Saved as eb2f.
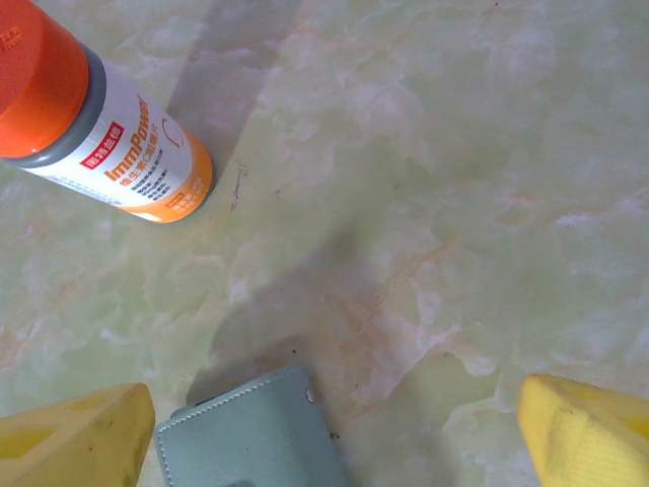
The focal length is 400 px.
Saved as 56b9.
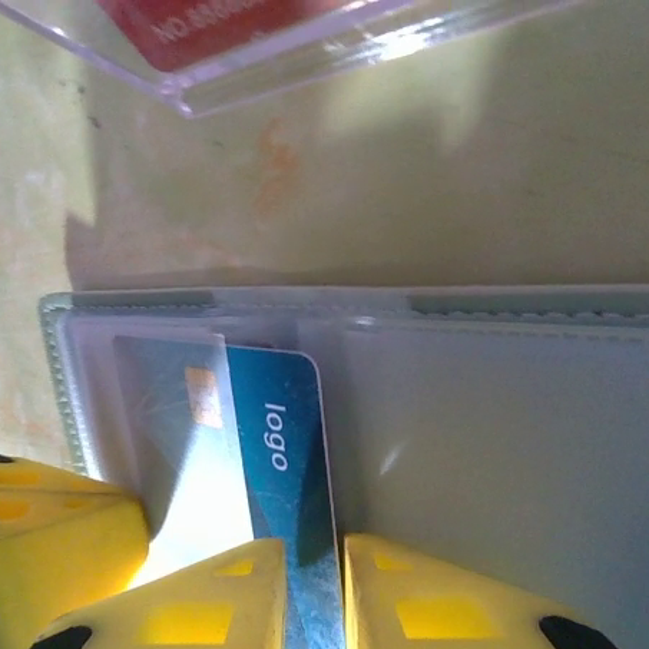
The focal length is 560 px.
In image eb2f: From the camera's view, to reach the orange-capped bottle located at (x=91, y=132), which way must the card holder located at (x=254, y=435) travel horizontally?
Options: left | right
left
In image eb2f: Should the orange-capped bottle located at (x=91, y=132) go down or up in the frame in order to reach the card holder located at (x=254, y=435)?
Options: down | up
down
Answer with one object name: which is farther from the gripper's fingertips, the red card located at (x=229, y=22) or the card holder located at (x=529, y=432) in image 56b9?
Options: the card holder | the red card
the red card
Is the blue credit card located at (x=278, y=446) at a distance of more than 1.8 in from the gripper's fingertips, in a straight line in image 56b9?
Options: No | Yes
No
